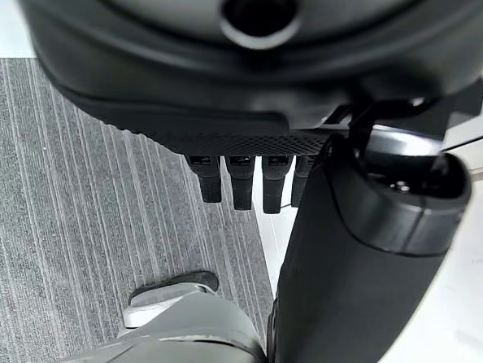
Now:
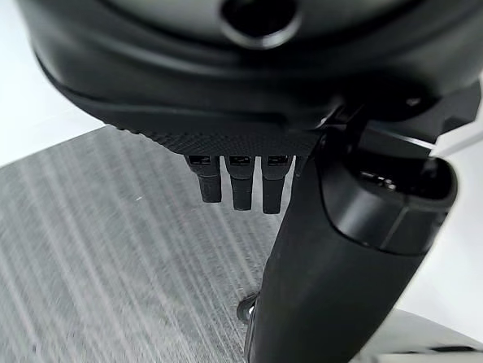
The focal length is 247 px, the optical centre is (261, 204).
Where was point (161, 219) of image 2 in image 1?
[67, 179]
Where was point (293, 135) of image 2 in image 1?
on the gripper
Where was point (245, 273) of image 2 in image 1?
[151, 258]
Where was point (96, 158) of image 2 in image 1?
[6, 90]
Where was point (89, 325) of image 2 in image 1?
out of view
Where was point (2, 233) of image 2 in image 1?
out of view
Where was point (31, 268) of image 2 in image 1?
out of view
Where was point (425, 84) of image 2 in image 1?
on the gripper
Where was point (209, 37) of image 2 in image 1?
on the gripper
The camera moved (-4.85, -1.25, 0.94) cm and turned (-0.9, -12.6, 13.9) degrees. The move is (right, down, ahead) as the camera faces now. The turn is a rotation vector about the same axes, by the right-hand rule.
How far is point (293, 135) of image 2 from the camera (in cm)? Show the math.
Same point in image 1: it moves with the camera, so can't triangulate
Estimated depth: about 7.0 cm
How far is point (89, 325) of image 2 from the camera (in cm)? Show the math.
Same point in image 1: out of view, so can't triangulate
Estimated depth: about 54.6 cm
